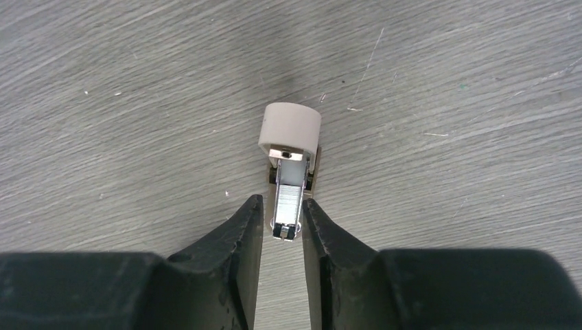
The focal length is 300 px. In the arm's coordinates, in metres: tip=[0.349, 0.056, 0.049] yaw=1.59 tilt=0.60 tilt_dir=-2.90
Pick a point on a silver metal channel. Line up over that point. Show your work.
Silver metal channel: at (287, 206)
Where the gripper would land: (281, 204)
Offset right in the picture ~ 0.003 m
Offset up in the picture ~ -0.001 m
Picture right, in the arm's axes = (cos(yaw), sin(yaw)) = (cos(1.59), sin(1.59)) = (-0.019, 1.000)
Picture up, in the arm's axes = (-sin(yaw), cos(yaw)) = (-1.000, -0.019)
Move = offset right * picture right + offset up * picture up = 0.003 * (-0.019, 1.000) + (-0.001) * (-1.000, -0.019) = (0.001, 0.003) m
Target = tip + move = (0.349, 0.056) + (0.001, 0.003) = (0.350, 0.059) m
Length of the move = sqrt(0.001**2 + 0.003**2) = 0.003 m
Lined up to begin with (within 0.02 m)? 0.003 < 0.02, so yes
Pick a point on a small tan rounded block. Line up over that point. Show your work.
Small tan rounded block: at (289, 127)
Where the gripper would land: (281, 204)
Offset right in the picture ~ 0.007 m
Offset up in the picture ~ 0.041 m
Picture right, in the arm's axes = (cos(yaw), sin(yaw)) = (cos(1.59), sin(1.59)) = (-0.019, 1.000)
Picture up, in the arm's axes = (-sin(yaw), cos(yaw)) = (-1.000, -0.019)
Move = offset right * picture right + offset up * picture up = 0.007 * (-0.019, 1.000) + 0.041 * (-1.000, -0.019) = (-0.041, 0.006) m
Target = tip + move = (0.349, 0.056) + (-0.041, 0.006) = (0.308, 0.062) m
Length of the move = sqrt((-0.041)**2 + 0.006**2) = 0.041 m
Lined up to begin with (within 0.02 m)? 0.041 >= 0.02, so no
